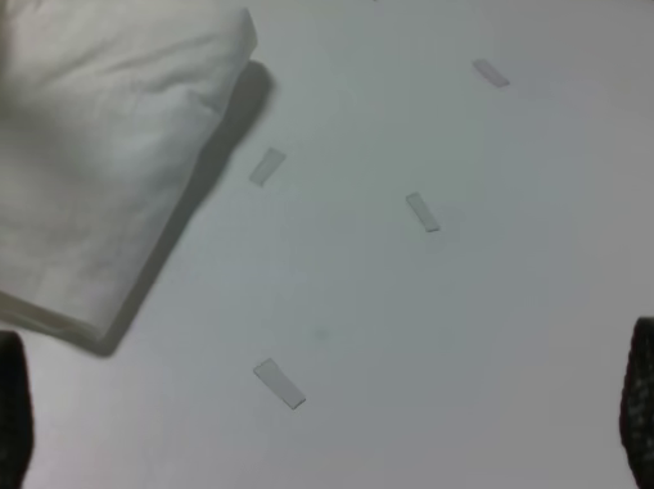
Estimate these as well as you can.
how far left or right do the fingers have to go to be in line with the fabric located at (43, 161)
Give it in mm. My estimate is 137mm to the left.
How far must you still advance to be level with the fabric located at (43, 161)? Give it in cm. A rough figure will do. The fabric located at (43, 161) is 28cm ahead.
